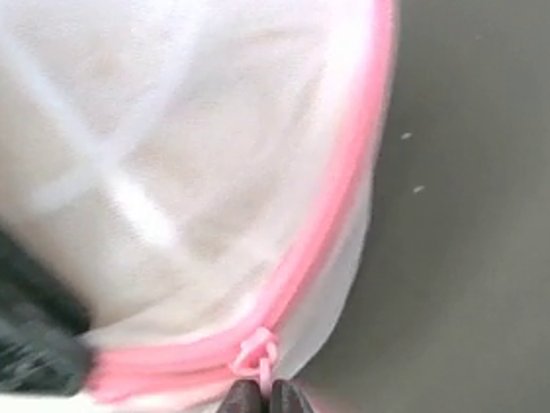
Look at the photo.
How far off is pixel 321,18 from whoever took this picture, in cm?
I'd estimate 15.0 centimetres.

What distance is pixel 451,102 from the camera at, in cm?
The depth is 28.9 centimetres.

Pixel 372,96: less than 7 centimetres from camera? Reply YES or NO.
NO.

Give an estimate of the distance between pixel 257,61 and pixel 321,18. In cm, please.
Approximately 1.5 centimetres.

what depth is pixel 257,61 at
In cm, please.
About 15.0 centimetres from the camera.

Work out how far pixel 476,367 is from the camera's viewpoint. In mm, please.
260 millimetres, roughly.

